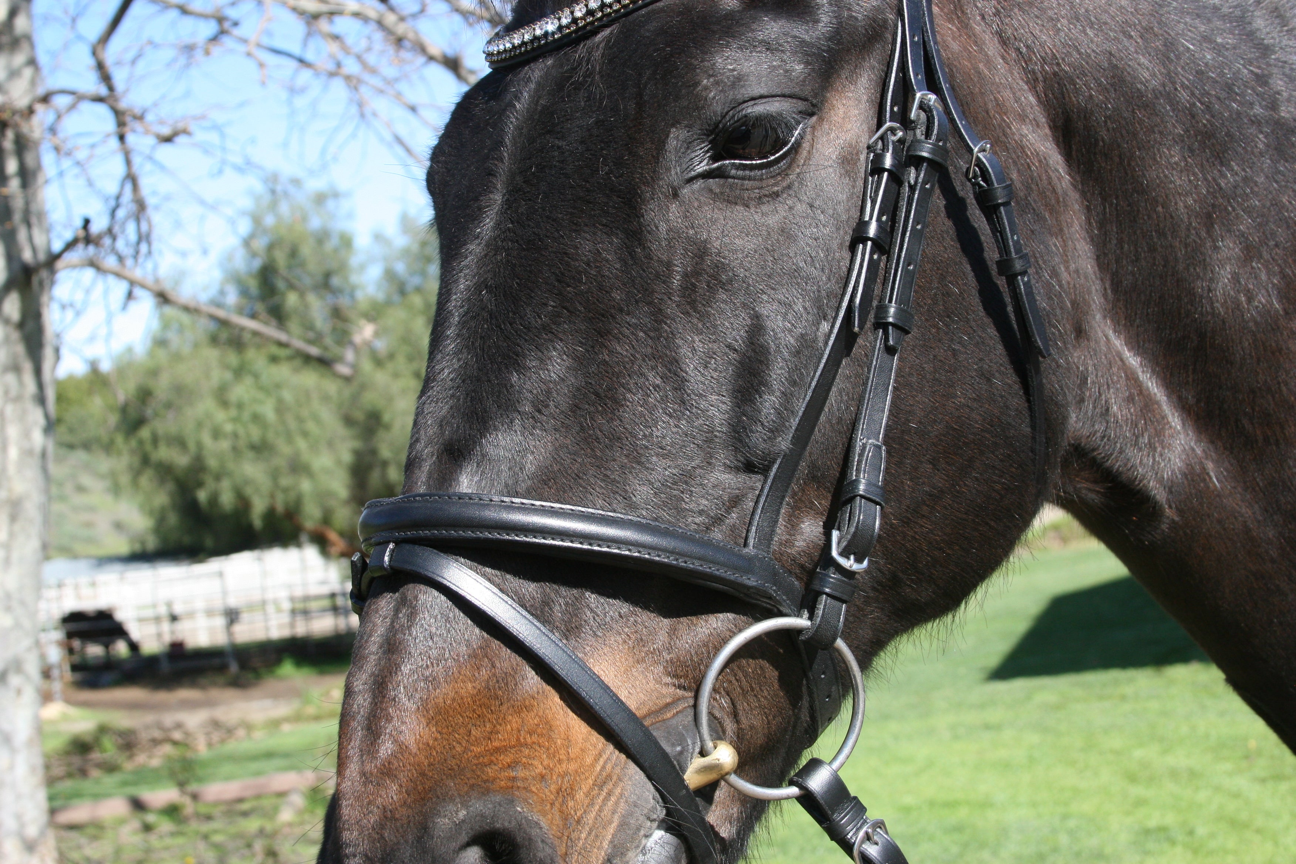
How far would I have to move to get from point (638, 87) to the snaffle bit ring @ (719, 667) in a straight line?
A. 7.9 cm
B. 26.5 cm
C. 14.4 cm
B

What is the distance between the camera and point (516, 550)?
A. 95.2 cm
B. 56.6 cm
B

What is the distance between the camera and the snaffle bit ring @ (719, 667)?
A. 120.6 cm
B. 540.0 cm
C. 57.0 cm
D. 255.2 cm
C

